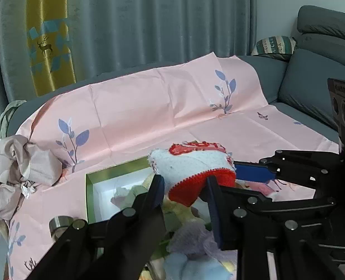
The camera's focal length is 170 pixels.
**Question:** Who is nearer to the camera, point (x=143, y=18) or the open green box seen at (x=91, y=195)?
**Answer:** open green box seen at (x=91, y=195)

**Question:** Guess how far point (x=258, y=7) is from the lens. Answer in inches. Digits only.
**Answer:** 39

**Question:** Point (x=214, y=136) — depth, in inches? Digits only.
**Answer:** 21

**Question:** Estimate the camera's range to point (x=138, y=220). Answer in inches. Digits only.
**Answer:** 3

